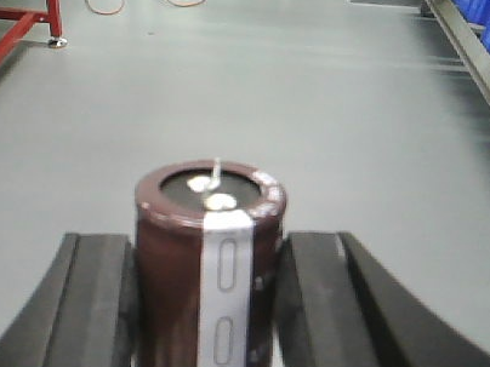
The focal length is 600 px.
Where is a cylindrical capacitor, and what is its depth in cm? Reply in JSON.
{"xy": [209, 218], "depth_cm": 10.2}
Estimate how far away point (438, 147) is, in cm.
200.9
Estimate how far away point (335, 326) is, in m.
0.09
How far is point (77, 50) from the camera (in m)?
2.47
